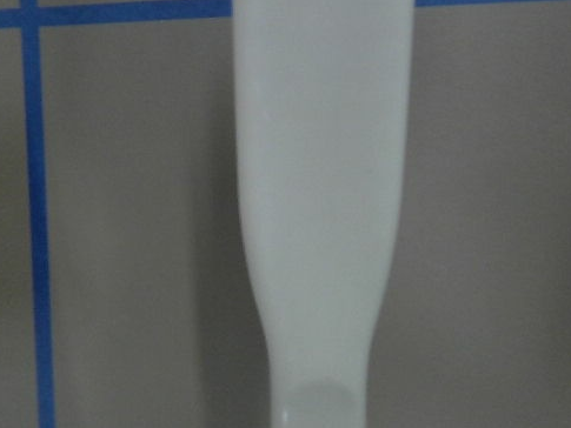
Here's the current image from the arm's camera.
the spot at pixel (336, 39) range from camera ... 10 cm.
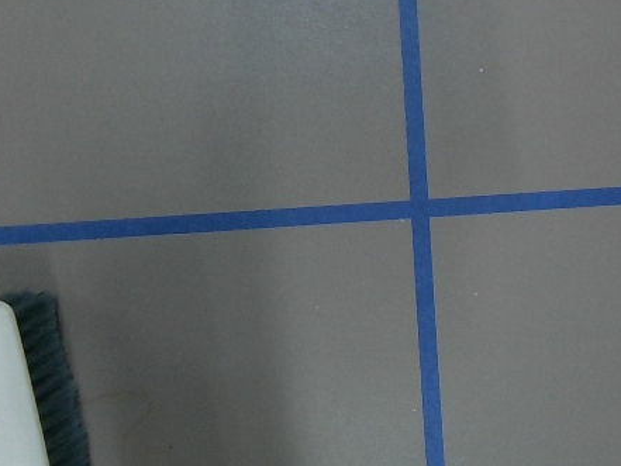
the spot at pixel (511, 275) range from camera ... 35 cm.
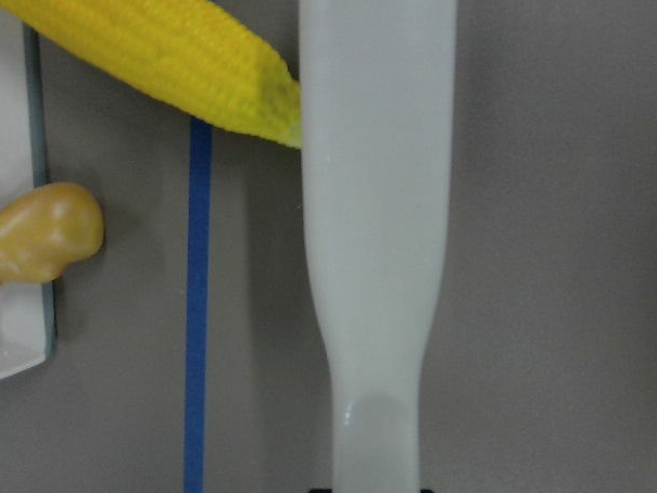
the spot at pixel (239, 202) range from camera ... 23 cm.
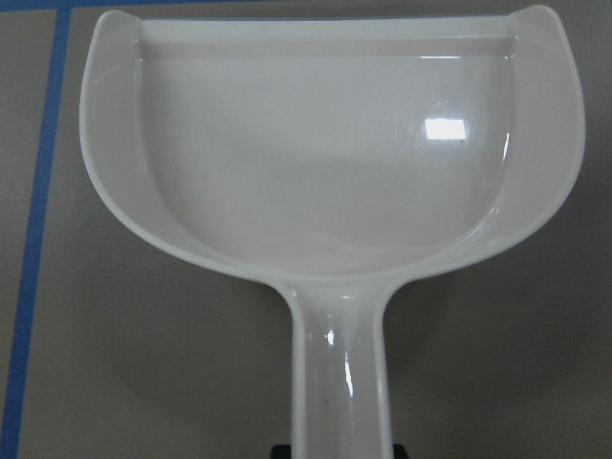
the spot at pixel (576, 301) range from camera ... 26 cm.
